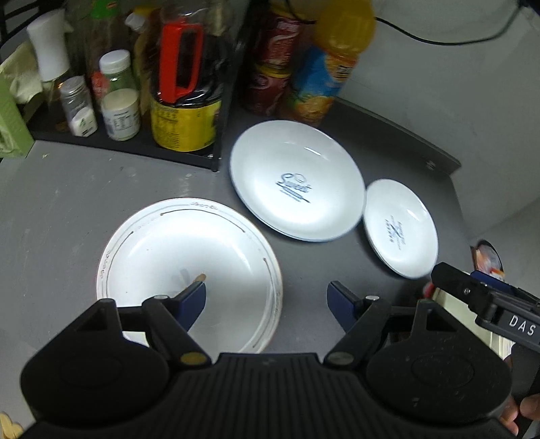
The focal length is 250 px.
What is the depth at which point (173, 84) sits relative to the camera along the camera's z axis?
0.710ft

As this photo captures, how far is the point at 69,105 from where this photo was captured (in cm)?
22.7

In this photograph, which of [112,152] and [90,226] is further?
[112,152]

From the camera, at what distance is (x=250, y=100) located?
38.3 centimetres

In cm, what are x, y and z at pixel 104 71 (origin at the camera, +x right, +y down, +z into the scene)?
(-18.9, -17.5, 20.5)

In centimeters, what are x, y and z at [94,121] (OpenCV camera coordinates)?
(-25.6, -14.8, 28.2)

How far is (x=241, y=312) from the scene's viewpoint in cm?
25.4

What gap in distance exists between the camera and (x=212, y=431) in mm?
35

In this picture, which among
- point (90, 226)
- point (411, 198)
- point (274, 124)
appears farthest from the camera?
point (411, 198)

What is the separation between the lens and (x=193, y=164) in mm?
320

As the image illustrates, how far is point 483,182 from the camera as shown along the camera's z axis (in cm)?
55.6

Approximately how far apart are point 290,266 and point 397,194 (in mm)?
237

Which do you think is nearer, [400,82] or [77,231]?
[77,231]

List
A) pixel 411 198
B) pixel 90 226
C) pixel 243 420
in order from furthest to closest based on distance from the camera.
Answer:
1. pixel 411 198
2. pixel 90 226
3. pixel 243 420

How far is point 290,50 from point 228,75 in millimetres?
167

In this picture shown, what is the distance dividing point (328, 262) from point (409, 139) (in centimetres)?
35.9

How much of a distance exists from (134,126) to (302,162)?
0.828ft

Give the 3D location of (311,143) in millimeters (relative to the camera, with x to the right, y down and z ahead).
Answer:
(65, -124, 378)

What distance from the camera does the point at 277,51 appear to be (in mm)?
300

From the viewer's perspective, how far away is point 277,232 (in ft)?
1.054

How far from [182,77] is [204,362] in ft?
0.857

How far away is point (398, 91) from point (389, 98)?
0.076 feet

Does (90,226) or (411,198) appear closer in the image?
(90,226)
